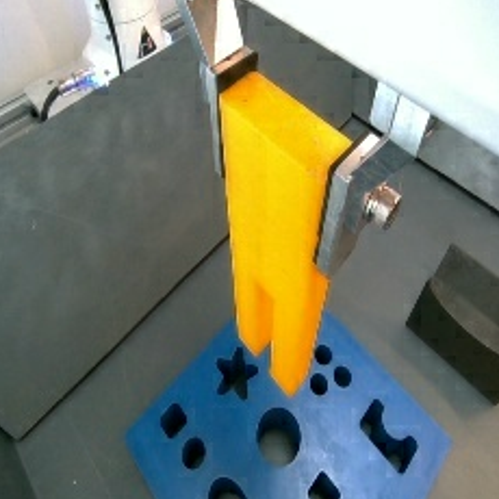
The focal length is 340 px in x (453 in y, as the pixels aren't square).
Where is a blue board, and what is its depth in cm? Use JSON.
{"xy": [359, 463], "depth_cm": 32.0}
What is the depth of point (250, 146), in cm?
13.6
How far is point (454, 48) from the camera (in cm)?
6.5
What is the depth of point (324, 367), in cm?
36.4
